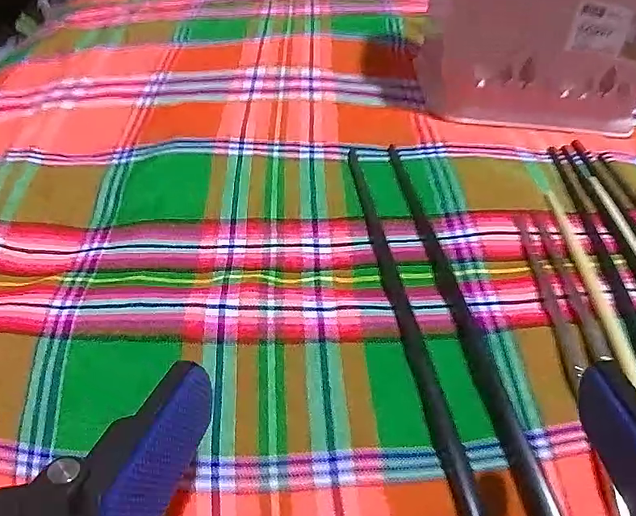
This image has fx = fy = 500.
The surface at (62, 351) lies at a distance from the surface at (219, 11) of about 32.2 cm.
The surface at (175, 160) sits 24.0 cm from the camera.
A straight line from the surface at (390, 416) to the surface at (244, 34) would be 30.1 cm long.
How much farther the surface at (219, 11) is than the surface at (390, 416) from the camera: 22.4 cm.
